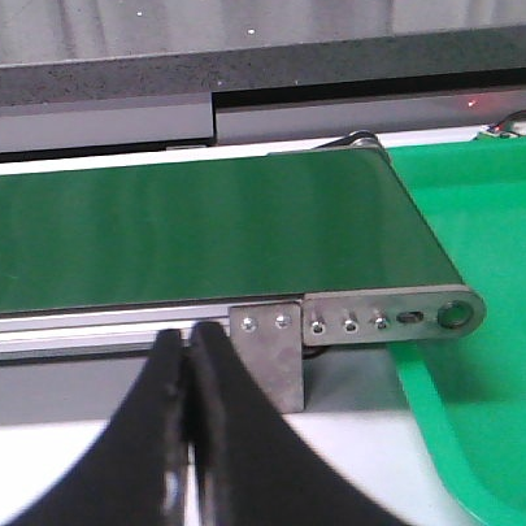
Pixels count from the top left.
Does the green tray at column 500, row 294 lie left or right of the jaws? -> right
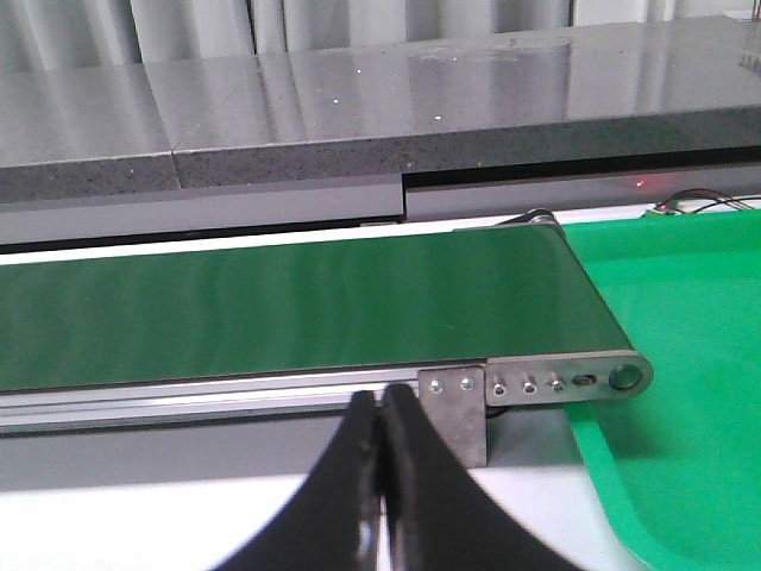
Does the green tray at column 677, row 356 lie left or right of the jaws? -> right
